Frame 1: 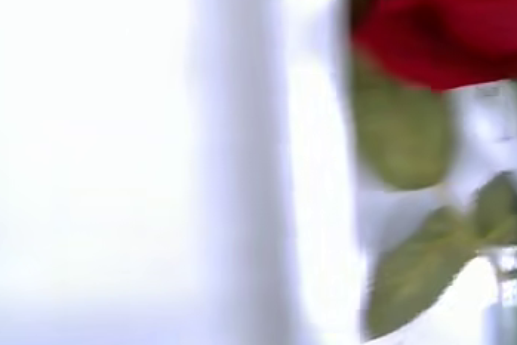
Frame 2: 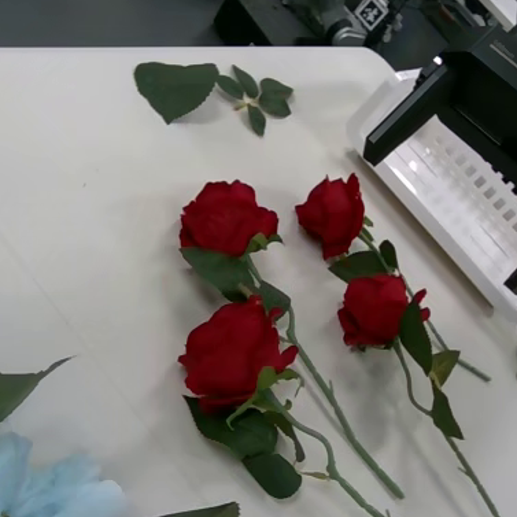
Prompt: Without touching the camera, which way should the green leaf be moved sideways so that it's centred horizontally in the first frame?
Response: left

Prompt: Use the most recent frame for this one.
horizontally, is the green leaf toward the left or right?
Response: left

